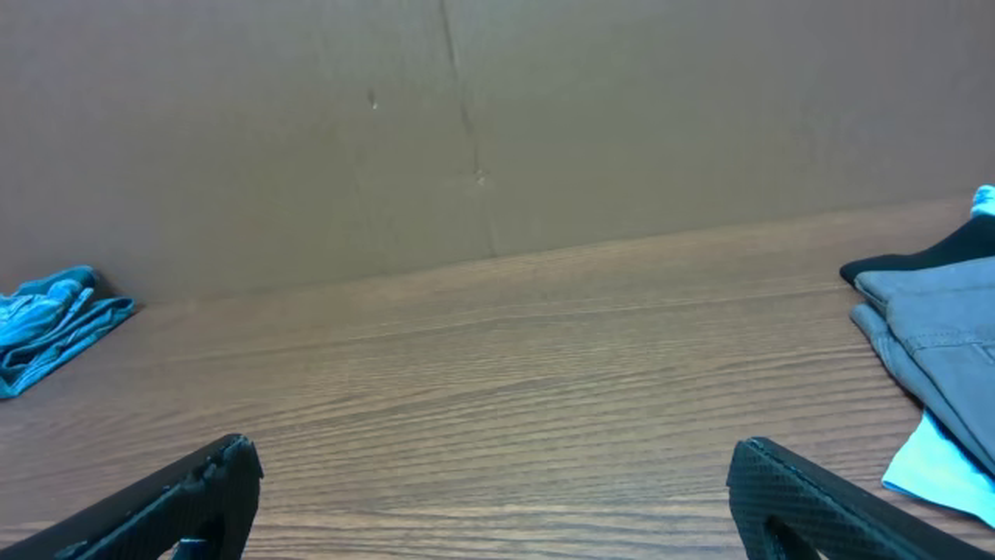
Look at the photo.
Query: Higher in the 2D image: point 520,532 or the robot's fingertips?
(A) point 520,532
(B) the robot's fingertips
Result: B
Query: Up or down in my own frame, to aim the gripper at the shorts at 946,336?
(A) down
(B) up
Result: A
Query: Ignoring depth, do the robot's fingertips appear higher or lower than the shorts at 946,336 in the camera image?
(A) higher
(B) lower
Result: B
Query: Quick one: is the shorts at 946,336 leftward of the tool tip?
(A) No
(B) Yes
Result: A
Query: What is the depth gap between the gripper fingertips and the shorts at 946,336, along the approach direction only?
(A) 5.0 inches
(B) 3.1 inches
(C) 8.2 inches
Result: C
